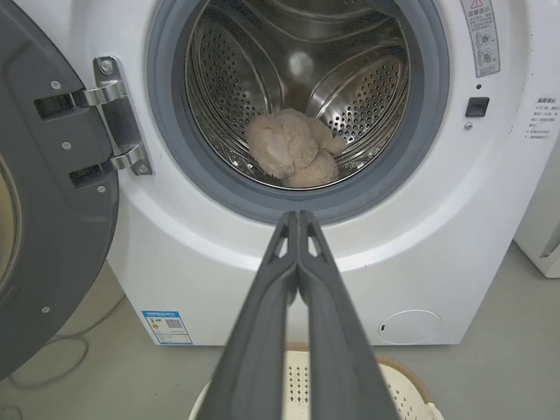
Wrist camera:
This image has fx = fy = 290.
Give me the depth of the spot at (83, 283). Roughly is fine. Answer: 36 cm.
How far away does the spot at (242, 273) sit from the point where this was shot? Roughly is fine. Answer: 46 cm.
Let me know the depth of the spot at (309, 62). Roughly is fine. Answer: 63 cm.
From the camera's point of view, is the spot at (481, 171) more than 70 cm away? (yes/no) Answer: No.
